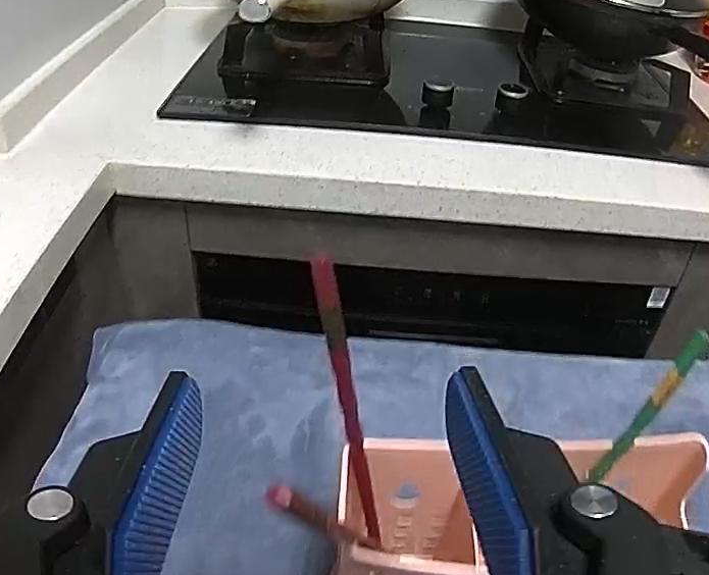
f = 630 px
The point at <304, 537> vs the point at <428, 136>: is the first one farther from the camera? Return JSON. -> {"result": false}
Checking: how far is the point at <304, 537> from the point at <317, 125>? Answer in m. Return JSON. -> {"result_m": 0.47}
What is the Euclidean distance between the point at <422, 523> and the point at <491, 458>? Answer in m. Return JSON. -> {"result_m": 0.25}
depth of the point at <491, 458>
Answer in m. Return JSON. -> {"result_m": 0.09}
